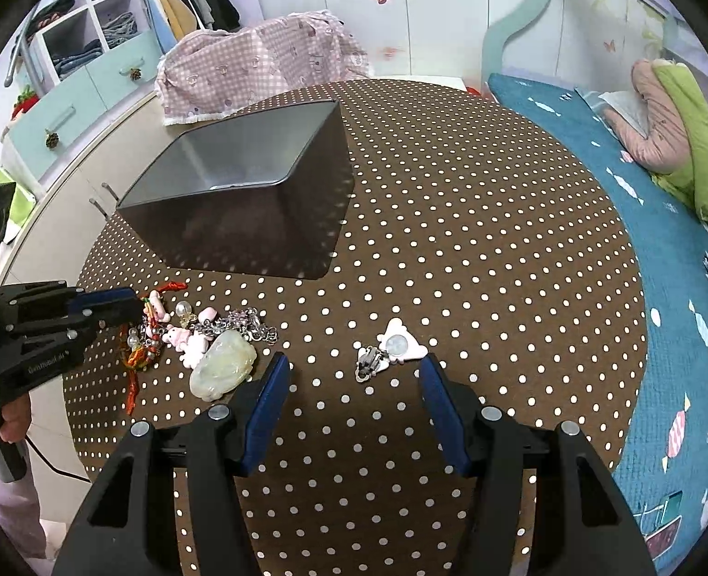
Distance between the surface at (437, 374) and the surface at (531, 398) please
A rough figure will do. 6 centimeters.
If I'm looking through this camera, how far away is the surface at (531, 398)? A rough figure will do. 11 centimeters.
how far apart the surface at (588, 381) and the surface at (584, 268)
A rough figure will do. 7 centimeters.
Tell me how far into the scene the surface at (276, 134) sits, measured from the camera. A rough figure will do. 18 centimeters.
What's the camera's distance to the surface at (437, 374)? A rough figure will do. 10 centimeters.
